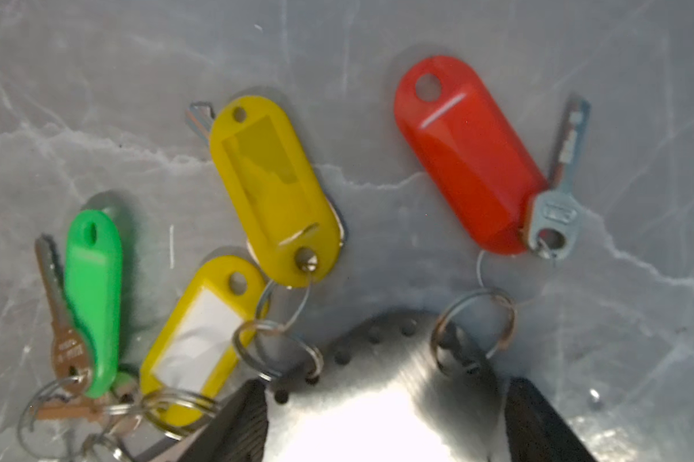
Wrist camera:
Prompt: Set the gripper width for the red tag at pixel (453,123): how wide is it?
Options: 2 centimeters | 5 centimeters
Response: 2 centimeters

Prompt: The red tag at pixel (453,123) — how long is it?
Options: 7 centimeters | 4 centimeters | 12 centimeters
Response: 4 centimeters

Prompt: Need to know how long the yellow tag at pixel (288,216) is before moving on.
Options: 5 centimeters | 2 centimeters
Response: 5 centimeters

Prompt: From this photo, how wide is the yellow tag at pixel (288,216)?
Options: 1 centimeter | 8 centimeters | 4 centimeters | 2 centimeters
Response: 2 centimeters

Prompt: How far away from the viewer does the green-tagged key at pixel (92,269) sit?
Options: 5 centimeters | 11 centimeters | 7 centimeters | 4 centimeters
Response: 11 centimeters

